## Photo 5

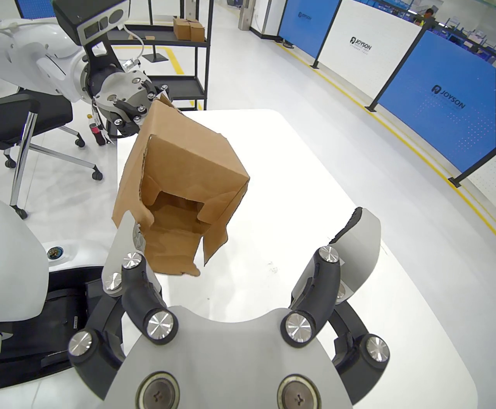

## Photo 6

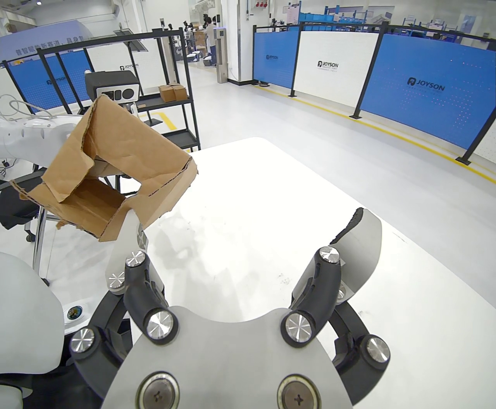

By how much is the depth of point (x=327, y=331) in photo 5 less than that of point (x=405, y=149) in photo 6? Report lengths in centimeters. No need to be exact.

161

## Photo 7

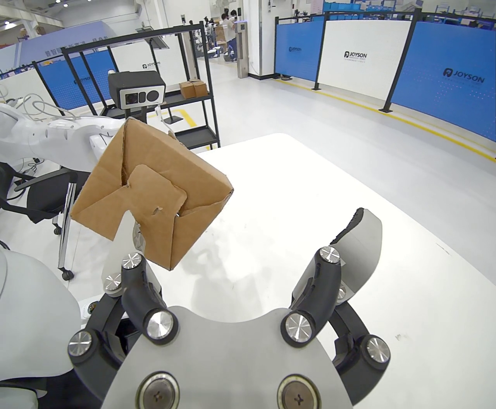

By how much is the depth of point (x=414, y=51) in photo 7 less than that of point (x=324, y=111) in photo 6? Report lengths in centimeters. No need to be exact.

99

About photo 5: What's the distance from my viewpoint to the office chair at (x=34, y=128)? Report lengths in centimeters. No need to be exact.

84

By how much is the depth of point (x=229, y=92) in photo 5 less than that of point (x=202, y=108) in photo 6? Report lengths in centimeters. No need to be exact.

106

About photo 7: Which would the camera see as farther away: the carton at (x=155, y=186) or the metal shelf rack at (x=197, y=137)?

metal shelf rack

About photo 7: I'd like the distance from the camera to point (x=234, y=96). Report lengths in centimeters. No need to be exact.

336

